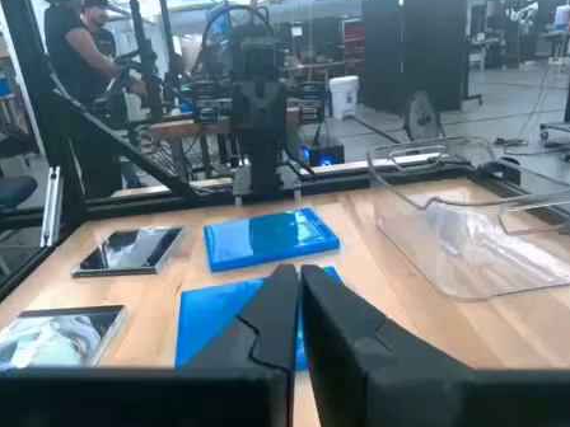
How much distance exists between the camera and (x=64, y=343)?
38.9 centimetres

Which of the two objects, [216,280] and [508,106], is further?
[508,106]

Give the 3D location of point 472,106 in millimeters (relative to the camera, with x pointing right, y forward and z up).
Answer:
(2341, 5269, 1345)

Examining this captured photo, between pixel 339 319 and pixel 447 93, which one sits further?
pixel 447 93

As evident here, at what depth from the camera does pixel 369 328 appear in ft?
0.227

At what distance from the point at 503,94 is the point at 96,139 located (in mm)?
5397

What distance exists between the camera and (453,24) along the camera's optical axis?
478.6 cm

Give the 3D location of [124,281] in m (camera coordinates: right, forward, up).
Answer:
(-0.204, 0.508, -0.086)

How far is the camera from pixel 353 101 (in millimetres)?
5197

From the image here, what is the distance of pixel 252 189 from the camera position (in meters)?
0.743

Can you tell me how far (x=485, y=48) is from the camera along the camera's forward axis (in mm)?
4994

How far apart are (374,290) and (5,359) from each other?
372 millimetres

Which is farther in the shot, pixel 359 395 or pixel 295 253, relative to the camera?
pixel 295 253

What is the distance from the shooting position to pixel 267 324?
0.069 metres

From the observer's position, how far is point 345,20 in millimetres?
4876

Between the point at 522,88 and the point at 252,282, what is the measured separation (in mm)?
5571

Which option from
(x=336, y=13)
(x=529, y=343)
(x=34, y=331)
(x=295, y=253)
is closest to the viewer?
(x=529, y=343)

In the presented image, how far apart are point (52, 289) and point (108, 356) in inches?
7.56

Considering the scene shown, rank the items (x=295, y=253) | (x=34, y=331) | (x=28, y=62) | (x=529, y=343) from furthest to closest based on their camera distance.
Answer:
1. (x=28, y=62)
2. (x=295, y=253)
3. (x=34, y=331)
4. (x=529, y=343)

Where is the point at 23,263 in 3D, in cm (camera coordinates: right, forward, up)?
(-38.2, 57.4, -7.3)

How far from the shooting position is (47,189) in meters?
0.694

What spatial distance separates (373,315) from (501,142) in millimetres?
4704

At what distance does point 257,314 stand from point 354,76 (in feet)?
17.595
